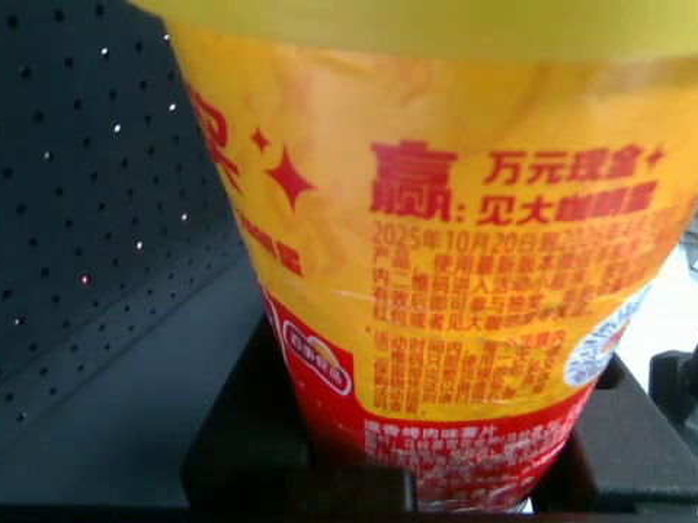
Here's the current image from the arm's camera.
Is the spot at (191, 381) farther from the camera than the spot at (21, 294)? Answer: yes
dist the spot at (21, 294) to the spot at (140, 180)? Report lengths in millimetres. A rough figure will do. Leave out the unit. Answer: 108
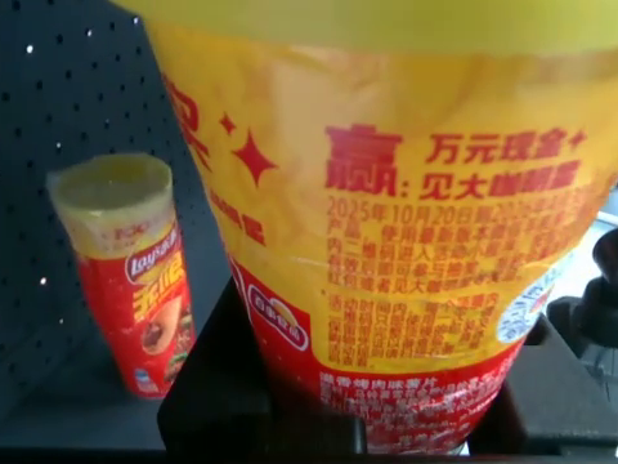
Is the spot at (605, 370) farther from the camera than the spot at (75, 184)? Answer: yes
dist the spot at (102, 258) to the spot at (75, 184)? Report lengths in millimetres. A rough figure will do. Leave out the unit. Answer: 47
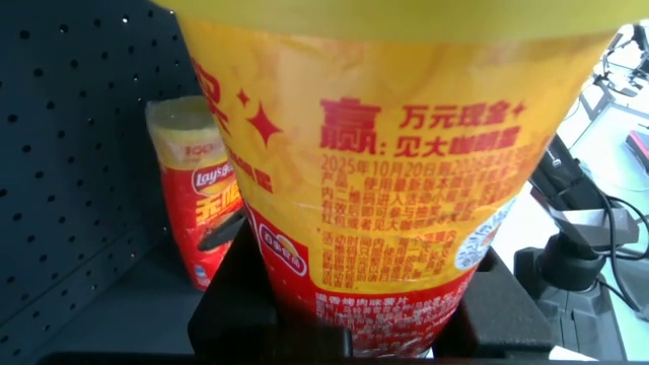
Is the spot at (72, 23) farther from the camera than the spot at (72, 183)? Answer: no
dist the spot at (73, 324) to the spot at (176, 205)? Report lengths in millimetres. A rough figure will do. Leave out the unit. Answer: 167
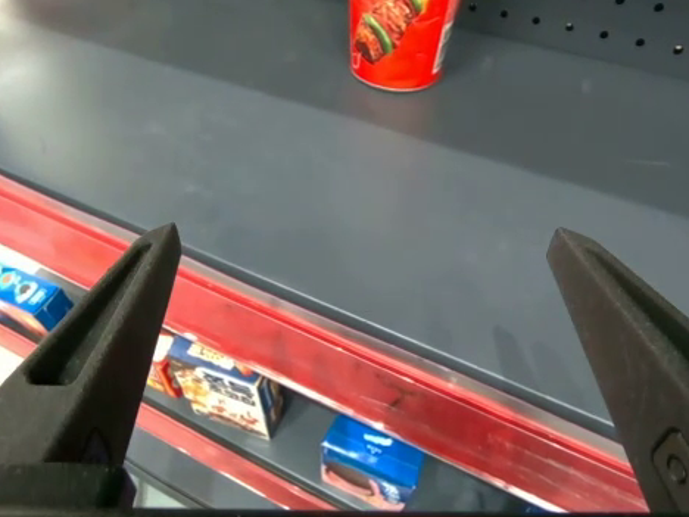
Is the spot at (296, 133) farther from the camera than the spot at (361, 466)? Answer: no
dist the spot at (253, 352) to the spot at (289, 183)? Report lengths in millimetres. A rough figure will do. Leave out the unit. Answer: 93
